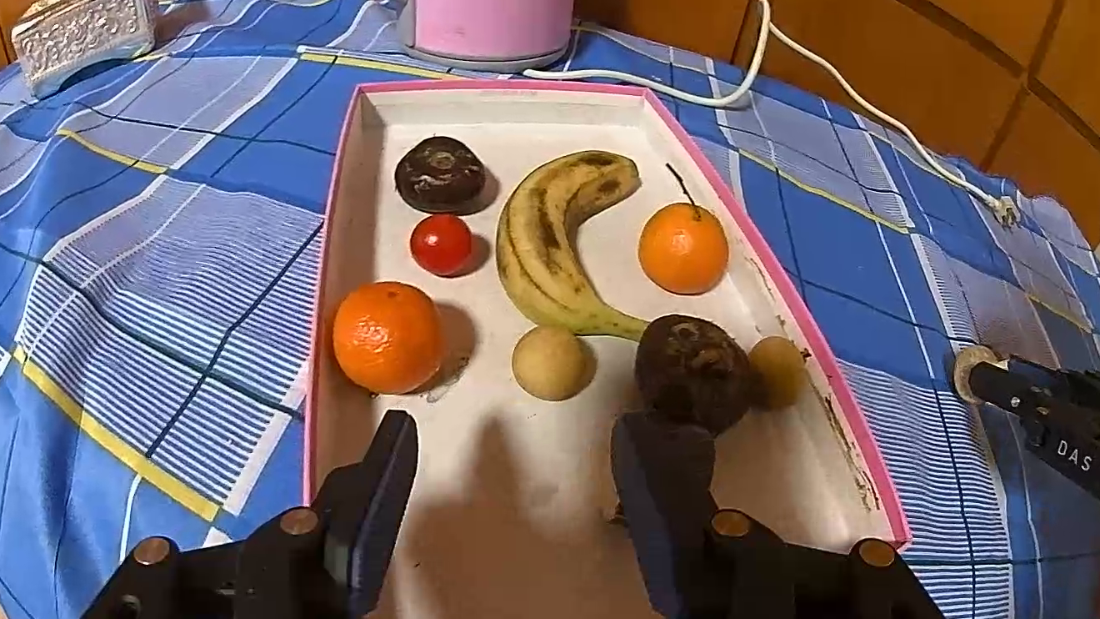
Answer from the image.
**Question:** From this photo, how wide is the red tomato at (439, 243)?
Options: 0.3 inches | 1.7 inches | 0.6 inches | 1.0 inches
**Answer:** 1.0 inches

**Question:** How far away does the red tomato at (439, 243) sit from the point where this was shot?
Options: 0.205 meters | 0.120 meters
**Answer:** 0.205 meters

